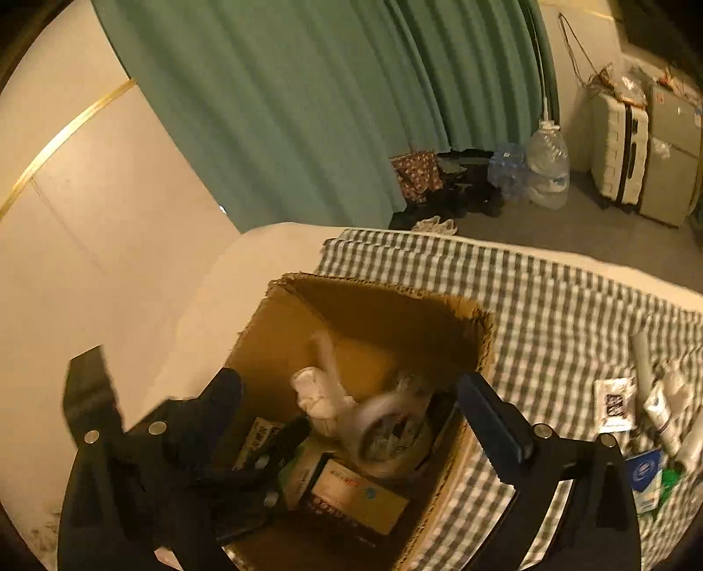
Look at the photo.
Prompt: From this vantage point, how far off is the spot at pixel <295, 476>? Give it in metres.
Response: Approximately 0.246 metres.

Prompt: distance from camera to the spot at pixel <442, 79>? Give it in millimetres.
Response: Somewhere near 1207 millimetres.

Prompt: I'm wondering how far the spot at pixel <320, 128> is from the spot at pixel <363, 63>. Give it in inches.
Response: My estimate is 21.8 inches.

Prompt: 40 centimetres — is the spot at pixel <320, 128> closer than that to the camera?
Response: No.

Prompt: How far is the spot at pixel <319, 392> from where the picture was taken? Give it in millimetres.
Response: I'd estimate 291 millimetres.

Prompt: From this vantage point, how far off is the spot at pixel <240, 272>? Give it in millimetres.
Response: The spot at pixel <240, 272> sits about 572 millimetres away.

